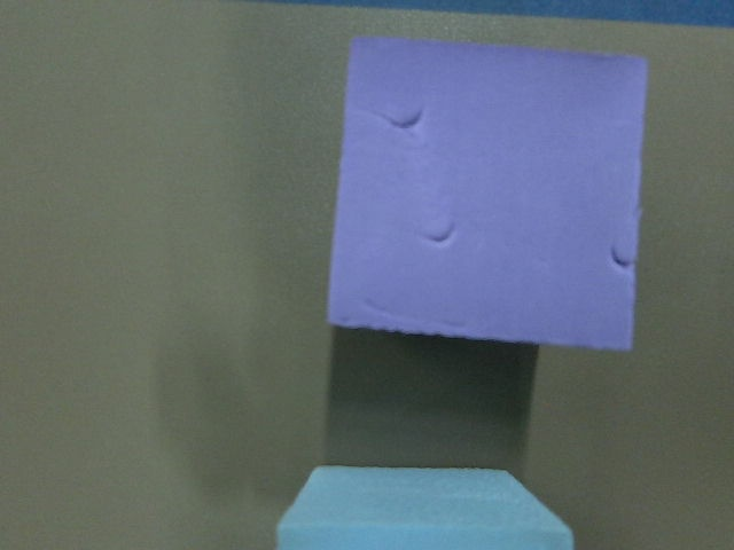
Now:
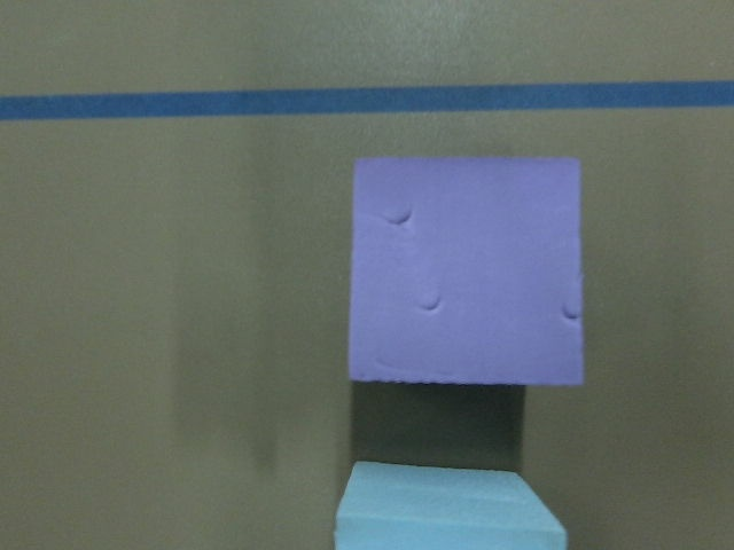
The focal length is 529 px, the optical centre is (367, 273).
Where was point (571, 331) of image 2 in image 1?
[621, 281]
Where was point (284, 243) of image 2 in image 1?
[262, 161]
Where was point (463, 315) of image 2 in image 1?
[481, 251]
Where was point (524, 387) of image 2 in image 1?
[535, 350]
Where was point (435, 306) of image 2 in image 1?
[445, 237]
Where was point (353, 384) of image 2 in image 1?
[333, 338]
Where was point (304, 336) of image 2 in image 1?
[279, 274]
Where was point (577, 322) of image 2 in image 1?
[629, 270]
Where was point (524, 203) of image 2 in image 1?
[572, 110]
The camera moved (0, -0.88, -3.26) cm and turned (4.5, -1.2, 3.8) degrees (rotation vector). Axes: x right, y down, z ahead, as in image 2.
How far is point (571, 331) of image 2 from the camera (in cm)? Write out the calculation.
In image 1: (621, 281)
Lens distortion: small
Corrected for the turn = (621, 281) rotated by (-4.5, 1.2, -3.8) degrees = (637, 305)
Disparity in x = 637 − 571 = 66 px
Pixels from centre = 637 − 367 = 270 px
Depth = (focal length × move right − pixels from centre × move ahead) ÷ disparity = (529 × 0 − 270 × (-3.26)) ÷ 66 = (0 − (-880.2)) ÷ 66 = 880.2 ÷ 66 = 13.3 cm
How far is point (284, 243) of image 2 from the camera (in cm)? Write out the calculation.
In image 1: (262, 161)
Lens distortion: small
Corrected for the turn = (262, 161) rotated by (-4.5, 1.2, -3.8) degrees = (269, 211)
Disparity in y = 211 − 243 = -32 px
Pixels from centre = 211 − 273 = -62 px
Depth = (focal length × move down − pixels from centre × move ahead) ÷ disparity = (529 × (-0.88) − (-62) × (-3.26)) ÷ (-32) = (-465.52 − 202.12) ÷ (-32) = -667.64 ÷ (-32) = 20.9 cm
